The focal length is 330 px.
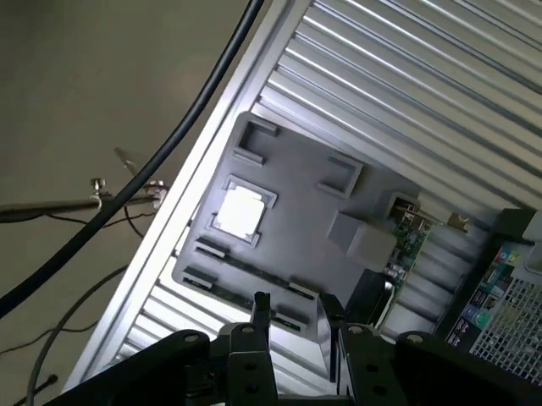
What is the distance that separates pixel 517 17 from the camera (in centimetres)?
35.7

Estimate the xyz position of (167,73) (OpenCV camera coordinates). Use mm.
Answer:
(-378, -490, 1213)

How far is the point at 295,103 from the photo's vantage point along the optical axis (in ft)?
1.219

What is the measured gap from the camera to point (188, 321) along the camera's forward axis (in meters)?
0.386

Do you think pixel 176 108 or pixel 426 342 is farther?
pixel 176 108

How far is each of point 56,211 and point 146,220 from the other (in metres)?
0.784

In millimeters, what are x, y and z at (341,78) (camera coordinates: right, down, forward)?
(79, -143, 369)

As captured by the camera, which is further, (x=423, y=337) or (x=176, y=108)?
(x=176, y=108)

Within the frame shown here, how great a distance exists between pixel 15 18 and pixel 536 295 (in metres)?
1.706

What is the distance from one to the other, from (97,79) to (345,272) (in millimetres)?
1250

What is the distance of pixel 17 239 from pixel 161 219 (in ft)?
3.928

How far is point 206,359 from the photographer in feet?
0.326

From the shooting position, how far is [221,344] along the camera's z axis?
107 millimetres

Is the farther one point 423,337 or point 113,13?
point 113,13

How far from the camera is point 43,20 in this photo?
122.9 cm

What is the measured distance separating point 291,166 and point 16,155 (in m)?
1.333

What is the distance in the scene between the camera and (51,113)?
123.6 centimetres

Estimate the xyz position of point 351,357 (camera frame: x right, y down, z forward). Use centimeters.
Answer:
(2.2, 4.1, 9.0)

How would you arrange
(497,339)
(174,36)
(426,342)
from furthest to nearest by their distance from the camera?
(174,36) → (497,339) → (426,342)

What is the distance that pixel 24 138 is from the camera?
4.084 feet

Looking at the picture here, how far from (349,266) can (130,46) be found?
48.50 inches

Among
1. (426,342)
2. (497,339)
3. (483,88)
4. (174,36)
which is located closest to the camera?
(426,342)

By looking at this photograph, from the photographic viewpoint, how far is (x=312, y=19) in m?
0.368
